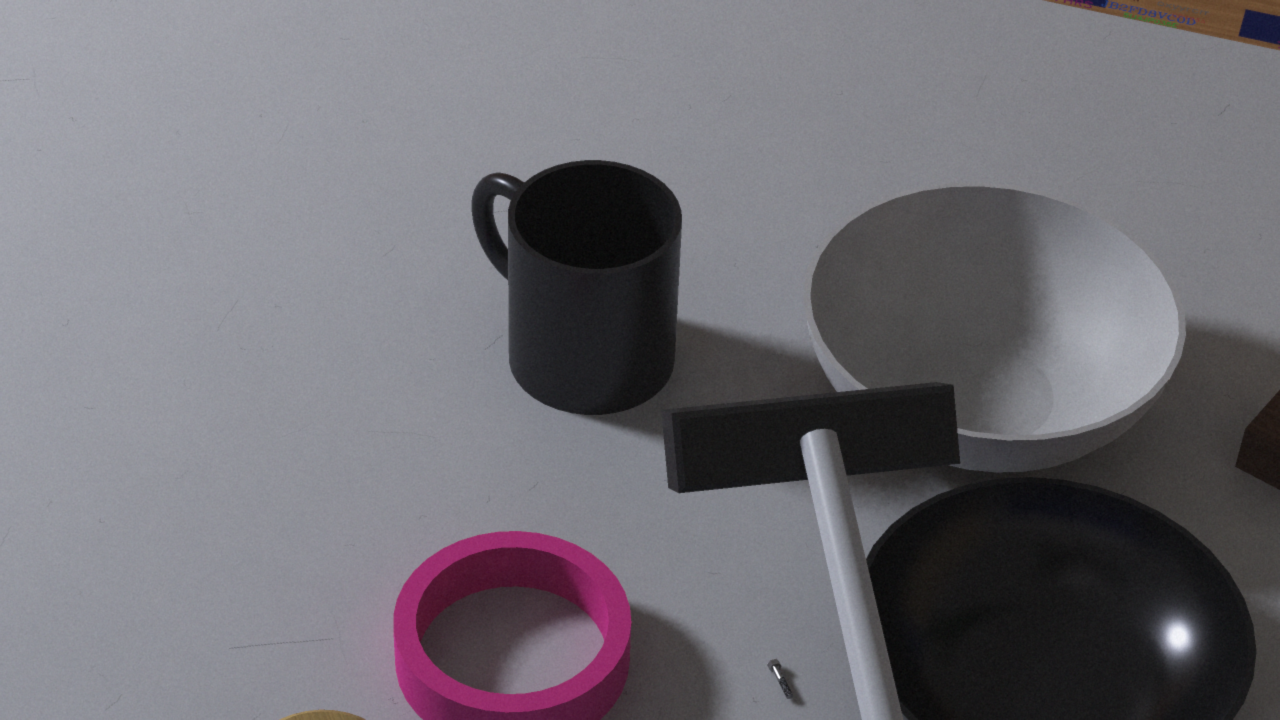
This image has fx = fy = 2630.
(1) What distance separates the mug at pixel 584,312 from the camera? Report lengths in mm. Digits only.
Solution: 1114
(2) depth of the point at 511,305
Report lengths in mm. Digits only.
Solution: 1146
(3) What's the camera depth reading for the bolt at pixel 775,668? Report lengths in mm. Digits only.
Solution: 1050
(4) How far off is the bolt at pixel 775,668 from the mug at pixel 584,312? Report lengths in mm. Digits only.
Solution: 175
(5) How far from the point at 650,599 is the point at 511,305? Report lengths in mm. Digits only.
Solution: 151
(6) In this picture, how far from the camera is the point at 533,331? Report lengths in mm. Digits only.
Solution: 1135
(7) Estimate the distance between the camera and the point at 396,631. Report lengths in mm. Digits only.
Solution: 1032
(8) From where the camera is, is the point at 67,269 the more distant one compared to the point at 1151,672? True or false?
Solution: True
